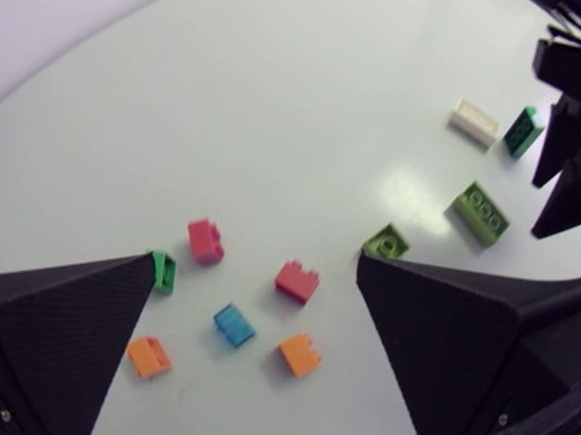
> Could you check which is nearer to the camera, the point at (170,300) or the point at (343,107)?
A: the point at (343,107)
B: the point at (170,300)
B: the point at (170,300)
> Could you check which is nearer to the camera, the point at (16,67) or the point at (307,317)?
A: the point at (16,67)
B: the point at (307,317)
B: the point at (307,317)
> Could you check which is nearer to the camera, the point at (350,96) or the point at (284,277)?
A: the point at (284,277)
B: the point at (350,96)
A: the point at (284,277)
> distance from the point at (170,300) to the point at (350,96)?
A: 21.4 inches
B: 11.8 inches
B: 11.8 inches
